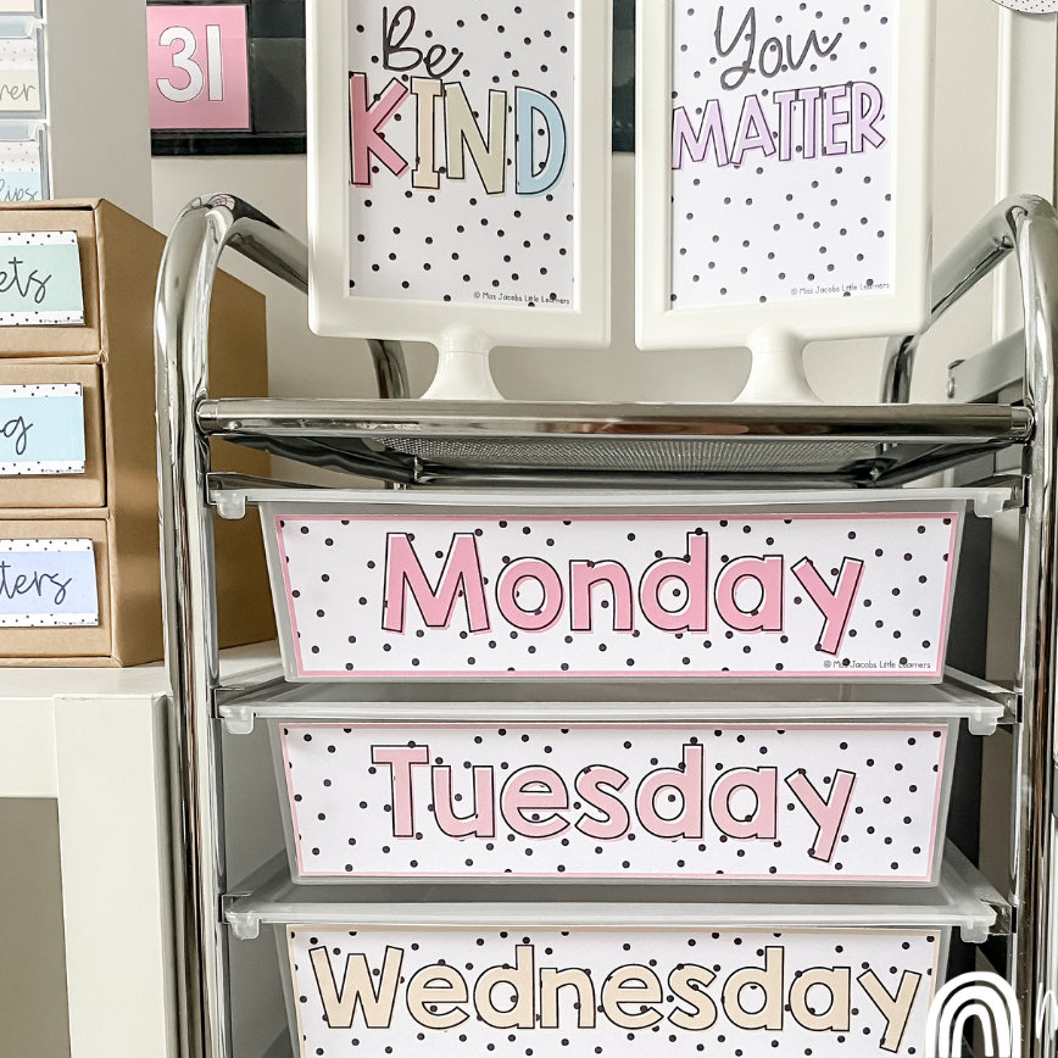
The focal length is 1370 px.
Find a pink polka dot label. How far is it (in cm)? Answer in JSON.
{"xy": [614, 592], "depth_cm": 52.4}
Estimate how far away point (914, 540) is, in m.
0.520
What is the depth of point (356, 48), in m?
0.562
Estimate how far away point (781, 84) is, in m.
0.569
